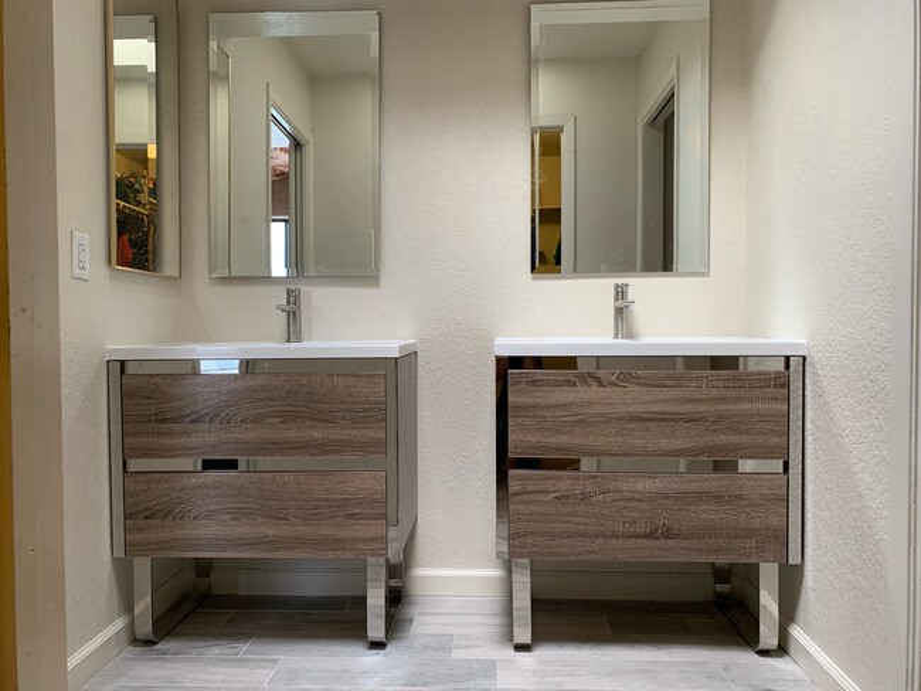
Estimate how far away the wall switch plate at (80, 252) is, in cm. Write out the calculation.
Edges: (80, 231), (80, 280)
True size ≈ 12.0 cm
Apparent size = 280 − 231 = 49 px
Focal length ≈ 630 px
Depth = focal length × true size / apparent size = 630 × 12.0 / 49 = 154.3 cm
